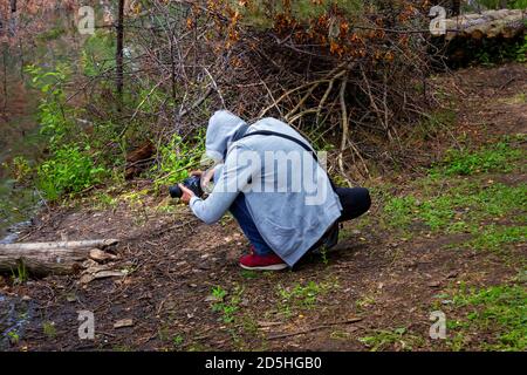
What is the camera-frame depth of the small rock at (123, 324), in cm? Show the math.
Edge pixels: (113, 324), (133, 321)
Real size parallel to the image plane ≈ 11.4 cm
Size in pixels = √((133 - 113)² + (324 - 321)²) = 20 px
Focal length ≈ 720 px
Distance = focal length × real size / size in pixels = 720 × 11.4 / 20 = 410.4 cm
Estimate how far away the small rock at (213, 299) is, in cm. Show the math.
Edge pixels: (205, 297), (221, 300)
Real size parallel to the image plane ≈ 9.4 cm
Size in pixels = √((221 - 205)² + (300 - 297)²) = 16 px
Distance = focal length × real size / size in pixels = 720 × 9.4 / 16 = 423.0 cm
